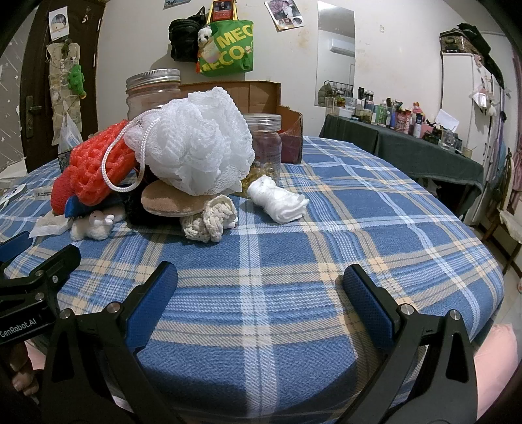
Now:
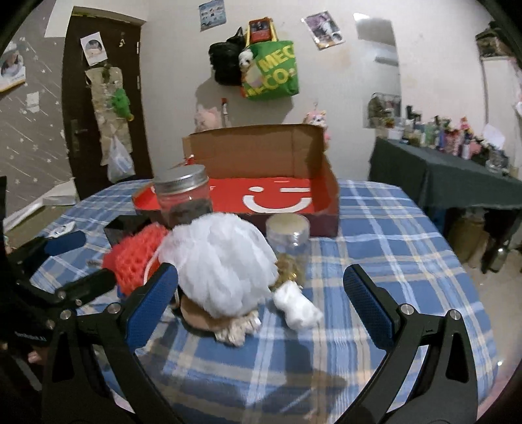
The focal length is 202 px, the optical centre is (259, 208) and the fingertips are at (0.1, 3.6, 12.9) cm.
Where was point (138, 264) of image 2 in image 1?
[98, 149]
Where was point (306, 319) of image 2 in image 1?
[291, 205]
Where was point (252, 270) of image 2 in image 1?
[232, 134]
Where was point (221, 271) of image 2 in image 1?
[203, 124]
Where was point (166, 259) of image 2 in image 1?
[133, 133]
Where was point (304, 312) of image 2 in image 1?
[287, 198]
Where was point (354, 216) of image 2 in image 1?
[314, 153]
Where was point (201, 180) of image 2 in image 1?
[174, 74]
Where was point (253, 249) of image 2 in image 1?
[233, 116]
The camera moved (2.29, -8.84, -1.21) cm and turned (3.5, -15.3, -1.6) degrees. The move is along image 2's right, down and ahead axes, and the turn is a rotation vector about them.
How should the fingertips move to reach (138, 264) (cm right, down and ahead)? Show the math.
In image 1: (98, 149)
Lens distortion: too large to triangulate
Depth by eye ≈ 15.2 cm
Right of the camera ≈ -10.8 cm
Down from the camera ≈ 5.0 cm
Offset = (right, down, depth) − fingertips = (-10.8, 5.0, 15.2) − (0.1, 3.6, 12.9) = (-10.9, 1.4, 2.3) cm
Is that point where the fingertips would close? no
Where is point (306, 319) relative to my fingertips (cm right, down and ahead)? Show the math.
In image 1: (291, 205)
Lens distortion: too large to triangulate
Depth by eye ≈ 15.2 cm
Right of the camera ≈ 4.1 cm
Down from the camera ≈ 9.7 cm
Offset = (right, down, depth) − fingertips = (4.1, 9.7, 15.2) − (0.1, 3.6, 12.9) = (4.0, 6.1, 2.3) cm
Is that point where the fingertips would close? no
